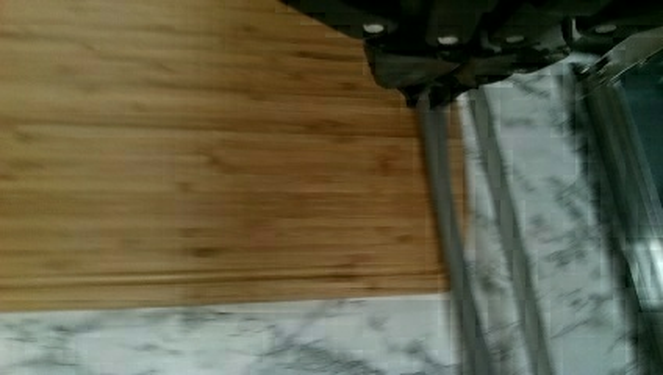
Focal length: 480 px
The image puts point (x=410, y=324) at a depth of 393 mm.
The camera sees point (x=616, y=167) at a depth of 461 mm.
The vector from point (x=410, y=324) to point (x=616, y=167) has a length of 253 mm.
The distance from the camera to point (x=213, y=169) is 375 mm.
Point (x=311, y=289) and point (x=316, y=233) are 44 mm apart.
